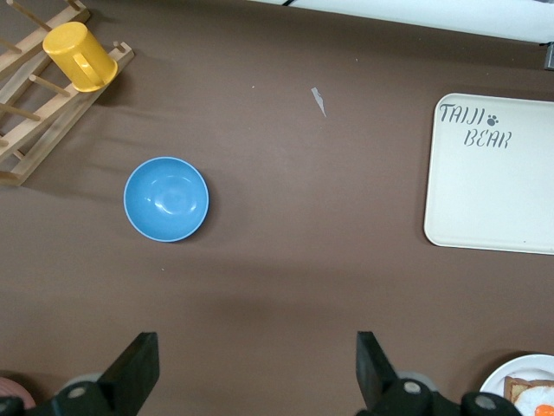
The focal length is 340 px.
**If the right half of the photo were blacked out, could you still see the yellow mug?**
Yes.

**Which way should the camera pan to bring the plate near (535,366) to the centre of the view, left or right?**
Right.

